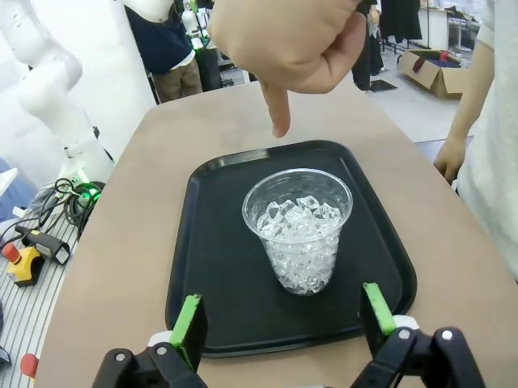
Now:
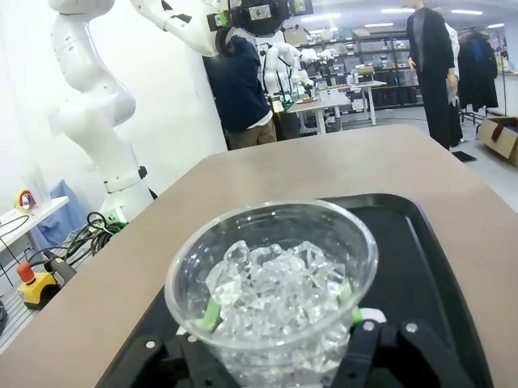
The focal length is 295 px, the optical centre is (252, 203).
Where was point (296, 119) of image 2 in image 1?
[214, 53]
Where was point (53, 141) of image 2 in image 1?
out of view
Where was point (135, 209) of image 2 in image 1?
[96, 168]
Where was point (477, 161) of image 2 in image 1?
[397, 89]
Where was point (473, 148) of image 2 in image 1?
[394, 77]
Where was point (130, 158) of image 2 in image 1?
[85, 122]
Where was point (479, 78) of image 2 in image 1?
[401, 12]
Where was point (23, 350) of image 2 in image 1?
[69, 316]
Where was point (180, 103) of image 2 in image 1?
[106, 54]
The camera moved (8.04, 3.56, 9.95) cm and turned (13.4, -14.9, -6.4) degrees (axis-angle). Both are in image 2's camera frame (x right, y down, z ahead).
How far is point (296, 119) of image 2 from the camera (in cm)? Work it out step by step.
Match in image 1: (214, 53)
Lens distortion: too large to triangulate
Depth ≈ 293.8 cm
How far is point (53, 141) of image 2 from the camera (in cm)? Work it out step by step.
Match in image 1: out of view, so can't triangulate
Depth ≈ 206.9 cm
